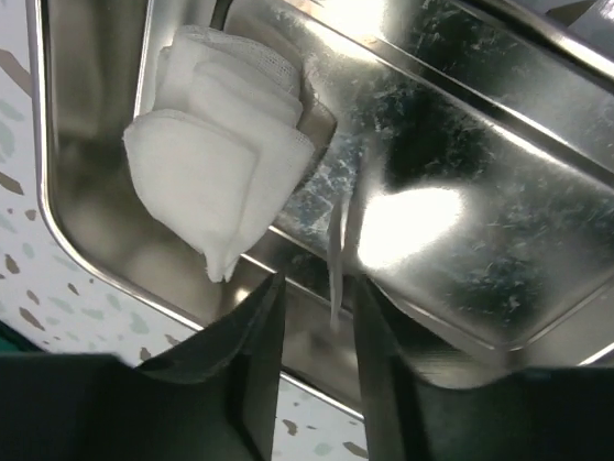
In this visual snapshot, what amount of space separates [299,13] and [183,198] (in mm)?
79

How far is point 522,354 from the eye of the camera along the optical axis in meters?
0.189

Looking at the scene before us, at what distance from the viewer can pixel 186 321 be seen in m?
0.182

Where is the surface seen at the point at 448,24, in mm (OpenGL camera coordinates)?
(41, 60, -125)

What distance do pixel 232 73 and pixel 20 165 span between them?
0.158 m

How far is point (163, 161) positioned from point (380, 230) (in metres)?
0.088

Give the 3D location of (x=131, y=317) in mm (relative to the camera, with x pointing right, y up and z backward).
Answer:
(-114, -56, -283)

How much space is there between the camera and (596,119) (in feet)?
0.416

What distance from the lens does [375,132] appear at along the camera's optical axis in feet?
0.500

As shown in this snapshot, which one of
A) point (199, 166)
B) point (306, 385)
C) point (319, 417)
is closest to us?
point (199, 166)

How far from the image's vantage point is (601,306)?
0.163m

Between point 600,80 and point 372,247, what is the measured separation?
9.8 cm

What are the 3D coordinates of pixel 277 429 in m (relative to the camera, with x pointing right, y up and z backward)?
(-0.021, -0.142, -0.307)

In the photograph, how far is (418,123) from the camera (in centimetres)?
14.5

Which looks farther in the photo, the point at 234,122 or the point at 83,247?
the point at 83,247

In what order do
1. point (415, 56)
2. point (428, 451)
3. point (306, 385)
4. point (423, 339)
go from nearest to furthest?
point (428, 451), point (423, 339), point (415, 56), point (306, 385)

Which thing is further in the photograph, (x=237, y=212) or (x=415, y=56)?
(x=237, y=212)

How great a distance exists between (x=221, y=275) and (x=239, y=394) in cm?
11.8

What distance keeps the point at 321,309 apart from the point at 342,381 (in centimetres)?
3.7

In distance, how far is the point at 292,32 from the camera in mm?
142

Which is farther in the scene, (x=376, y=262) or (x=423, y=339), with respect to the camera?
(x=376, y=262)

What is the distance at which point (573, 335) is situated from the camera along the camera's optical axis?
17.5 cm

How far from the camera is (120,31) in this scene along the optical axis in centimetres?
15.2
